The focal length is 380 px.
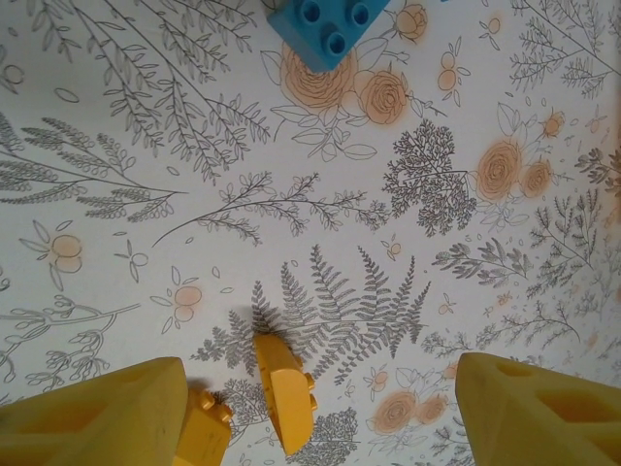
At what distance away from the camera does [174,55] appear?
6.06 inches

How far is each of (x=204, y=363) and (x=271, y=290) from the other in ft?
0.177

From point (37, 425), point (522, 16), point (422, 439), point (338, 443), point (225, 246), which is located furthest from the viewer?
point (422, 439)

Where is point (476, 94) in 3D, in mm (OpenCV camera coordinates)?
(98, -83, 225)

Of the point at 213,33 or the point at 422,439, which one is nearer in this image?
the point at 213,33

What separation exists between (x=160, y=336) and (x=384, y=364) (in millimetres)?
155

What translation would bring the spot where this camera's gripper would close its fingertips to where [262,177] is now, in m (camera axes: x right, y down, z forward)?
(-0.027, -0.062, 0.093)

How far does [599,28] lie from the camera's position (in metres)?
0.250

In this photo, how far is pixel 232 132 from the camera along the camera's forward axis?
17.3cm

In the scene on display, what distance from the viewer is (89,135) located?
15.1 centimetres

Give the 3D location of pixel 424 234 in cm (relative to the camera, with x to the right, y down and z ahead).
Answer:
(7.1, 0.1, 24.4)

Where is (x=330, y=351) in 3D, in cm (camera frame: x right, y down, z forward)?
(1.1, 7.6, 24.3)

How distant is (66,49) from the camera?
139mm

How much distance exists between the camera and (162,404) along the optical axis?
0.269 feet

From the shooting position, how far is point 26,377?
0.559 feet

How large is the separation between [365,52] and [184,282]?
5.71 inches

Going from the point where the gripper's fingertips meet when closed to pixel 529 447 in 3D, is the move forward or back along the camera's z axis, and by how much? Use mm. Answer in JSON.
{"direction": "back", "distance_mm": 30}

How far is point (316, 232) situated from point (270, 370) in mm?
76

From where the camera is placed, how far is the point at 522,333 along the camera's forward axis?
1.086 ft

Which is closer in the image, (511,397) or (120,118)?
(511,397)

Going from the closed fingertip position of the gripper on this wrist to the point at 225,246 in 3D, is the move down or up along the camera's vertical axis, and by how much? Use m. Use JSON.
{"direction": "up", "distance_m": 0.028}

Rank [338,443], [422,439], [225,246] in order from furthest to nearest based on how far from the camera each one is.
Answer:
[422,439], [338,443], [225,246]

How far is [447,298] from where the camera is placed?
0.898 feet

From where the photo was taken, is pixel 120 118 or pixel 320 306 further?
pixel 320 306

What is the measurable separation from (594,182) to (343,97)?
0.242 metres

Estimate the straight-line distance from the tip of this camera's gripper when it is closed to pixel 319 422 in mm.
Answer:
192
